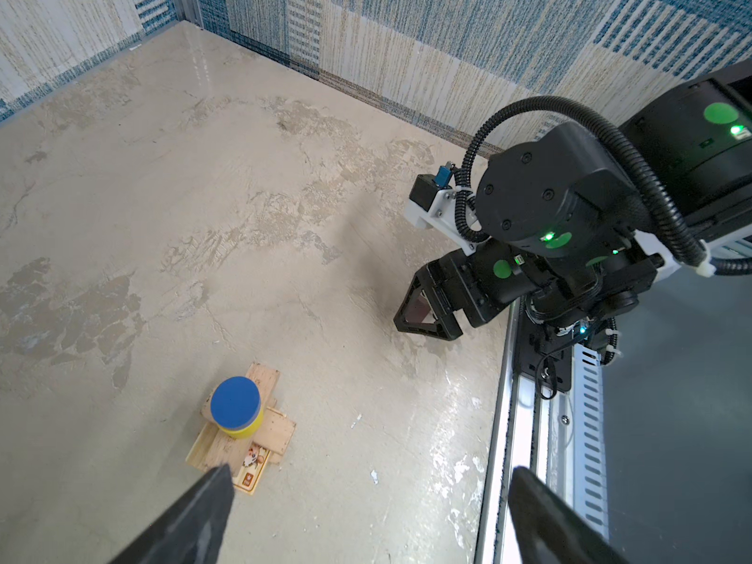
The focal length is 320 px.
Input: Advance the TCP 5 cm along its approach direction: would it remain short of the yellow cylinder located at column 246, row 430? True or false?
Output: True.
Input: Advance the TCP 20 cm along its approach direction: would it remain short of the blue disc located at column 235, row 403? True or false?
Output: False.
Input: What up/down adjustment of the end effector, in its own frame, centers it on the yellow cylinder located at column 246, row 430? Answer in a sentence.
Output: It's 10.3 cm down.
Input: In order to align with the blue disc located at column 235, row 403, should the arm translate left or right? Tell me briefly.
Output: Left, as far as I can tell.
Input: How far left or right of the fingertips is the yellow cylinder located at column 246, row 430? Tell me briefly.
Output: Maybe 8.4 cm left.
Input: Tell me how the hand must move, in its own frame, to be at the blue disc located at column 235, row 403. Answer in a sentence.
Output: The gripper should go 8.8 cm left, 7.9 cm down and 9.1 cm forward.
